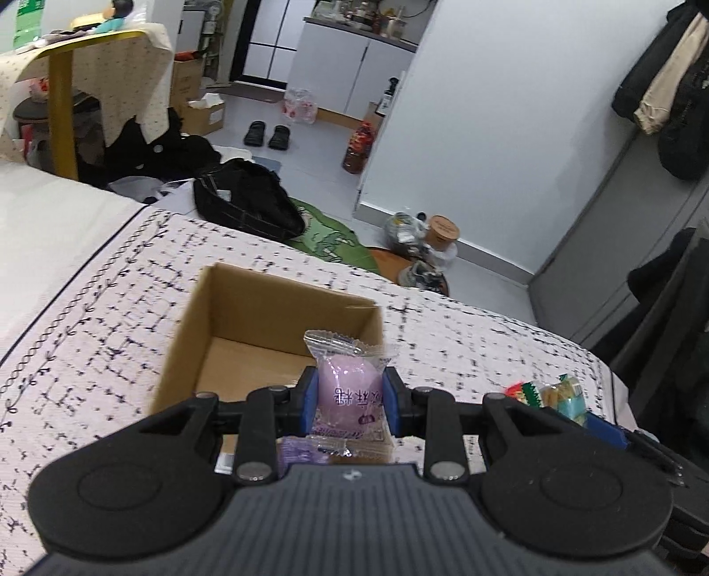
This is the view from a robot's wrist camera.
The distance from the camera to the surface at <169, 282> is 353 millimetres.
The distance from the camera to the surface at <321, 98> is 2145 millimetres.
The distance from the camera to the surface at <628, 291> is 847 millimetres.
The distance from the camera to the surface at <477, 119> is 1061 millimetres.
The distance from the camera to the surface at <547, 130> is 1007 millimetres.
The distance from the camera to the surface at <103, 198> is 403 millimetres.
